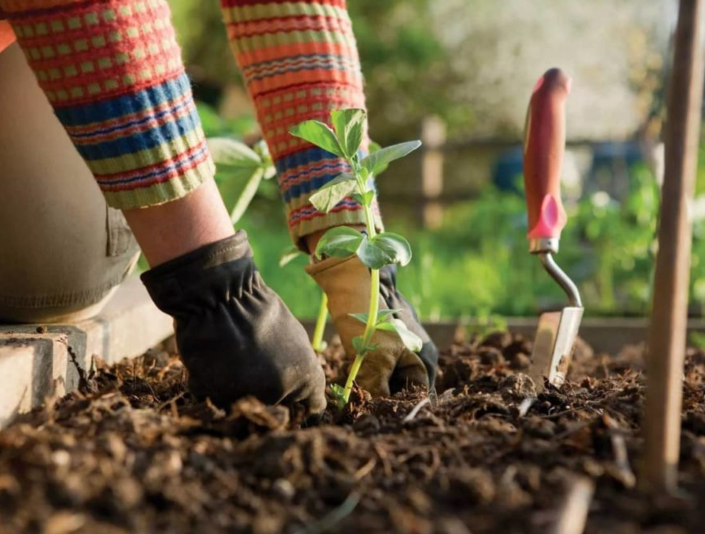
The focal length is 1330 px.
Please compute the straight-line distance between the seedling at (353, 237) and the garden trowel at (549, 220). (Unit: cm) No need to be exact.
23
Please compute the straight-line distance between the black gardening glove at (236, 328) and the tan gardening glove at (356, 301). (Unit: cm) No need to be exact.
17
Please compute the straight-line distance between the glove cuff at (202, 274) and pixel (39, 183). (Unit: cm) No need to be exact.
24
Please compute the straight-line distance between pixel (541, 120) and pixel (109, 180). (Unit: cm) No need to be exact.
38
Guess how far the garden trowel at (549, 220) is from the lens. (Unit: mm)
1124
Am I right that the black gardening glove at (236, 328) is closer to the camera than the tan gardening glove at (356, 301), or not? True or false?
true
